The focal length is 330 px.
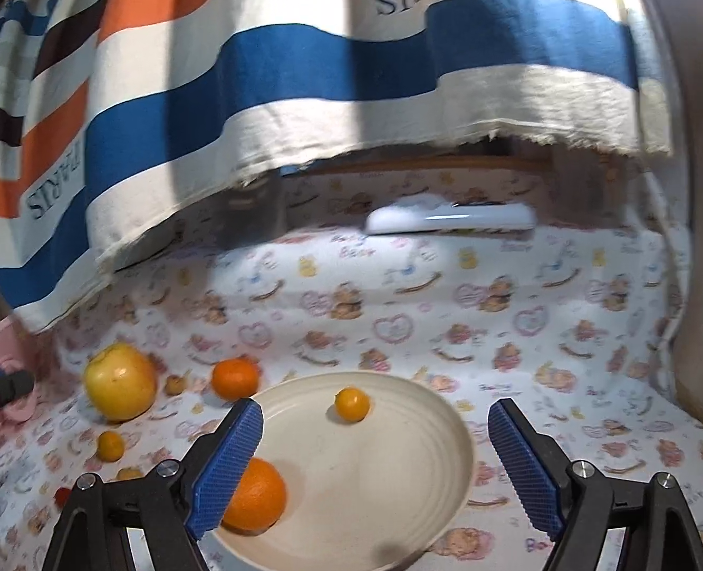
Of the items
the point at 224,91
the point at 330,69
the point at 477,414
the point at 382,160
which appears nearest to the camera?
the point at 224,91

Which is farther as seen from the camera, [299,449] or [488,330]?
[488,330]

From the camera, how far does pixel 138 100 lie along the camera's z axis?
0.18m

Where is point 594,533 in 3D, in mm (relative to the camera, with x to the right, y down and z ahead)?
(48, 49, 36)

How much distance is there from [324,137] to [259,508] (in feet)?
0.80

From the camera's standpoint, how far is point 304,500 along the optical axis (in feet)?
0.58

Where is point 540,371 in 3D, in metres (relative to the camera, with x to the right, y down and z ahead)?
(0.190, 0.085, 0.278)

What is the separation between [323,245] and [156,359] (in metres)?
0.25

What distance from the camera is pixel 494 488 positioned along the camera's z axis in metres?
0.17

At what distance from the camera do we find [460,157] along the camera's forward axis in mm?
371

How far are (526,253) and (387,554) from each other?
0.793 ft

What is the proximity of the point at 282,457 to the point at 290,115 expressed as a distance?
0.24m

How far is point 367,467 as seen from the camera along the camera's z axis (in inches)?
7.91

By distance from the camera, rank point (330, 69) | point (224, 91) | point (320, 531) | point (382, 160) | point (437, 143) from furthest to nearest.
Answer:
point (382, 160), point (437, 143), point (330, 69), point (224, 91), point (320, 531)

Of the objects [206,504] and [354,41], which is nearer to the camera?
[206,504]

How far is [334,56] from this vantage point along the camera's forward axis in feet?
0.70

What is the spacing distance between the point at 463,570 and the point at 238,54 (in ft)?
1.14

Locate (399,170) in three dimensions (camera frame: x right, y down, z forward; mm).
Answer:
(55, -138, 366)

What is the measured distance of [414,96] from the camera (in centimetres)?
25.9

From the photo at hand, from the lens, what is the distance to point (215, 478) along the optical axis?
0.07m

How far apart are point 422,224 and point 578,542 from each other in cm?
23.6

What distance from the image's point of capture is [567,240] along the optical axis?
0.23 metres

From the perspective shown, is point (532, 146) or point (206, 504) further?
point (532, 146)
